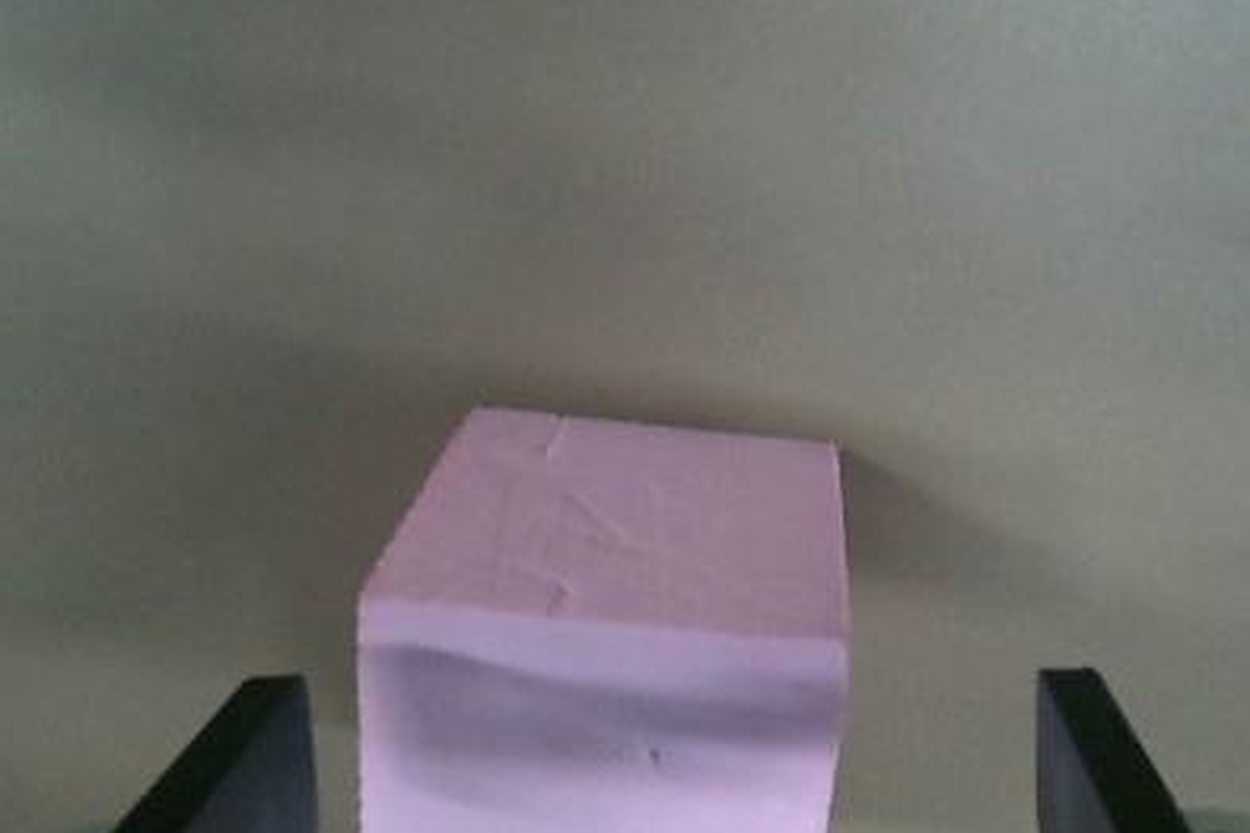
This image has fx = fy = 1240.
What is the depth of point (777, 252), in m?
0.201
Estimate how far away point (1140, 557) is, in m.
0.215
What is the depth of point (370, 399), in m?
0.209
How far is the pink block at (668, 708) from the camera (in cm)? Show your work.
Real size ≈ 5.9 cm
Endpoints: (359, 678), (840, 726)
Size in pixels = √((840 − 359)² + (726 − 678)²) = 483 px
Distance = focal length × real size / size in pixels = 1240 × 5.9 / 483 = 15.1 cm
